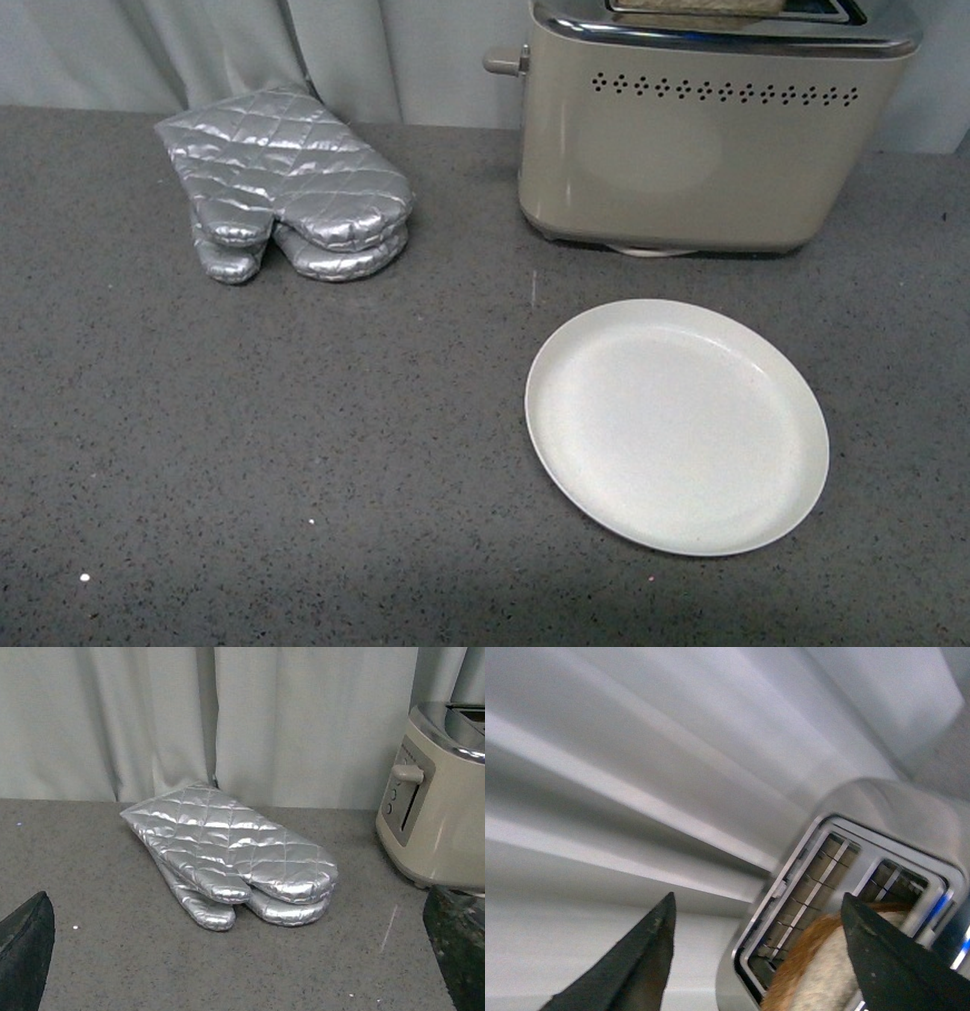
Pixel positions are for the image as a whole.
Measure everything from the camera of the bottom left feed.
1. What's the end-to-end length of the mitts @ column 230, row 853 (inches)? Tell me briefly.
11.1 inches end to end.
2. how far apart the toaster @ column 464, row 809 and the mitts @ column 230, row 853
Give it in inches. Answer in a sentence.
I'd say 10.0 inches.
3. distance camera the toaster @ column 464, row 809
Give it in inches. Tell me briefly.
Roughly 18.0 inches.
4. Estimate depth: the mitts @ column 230, row 853. Give it in inches. Tell me briefly.
21.3 inches, roughly.
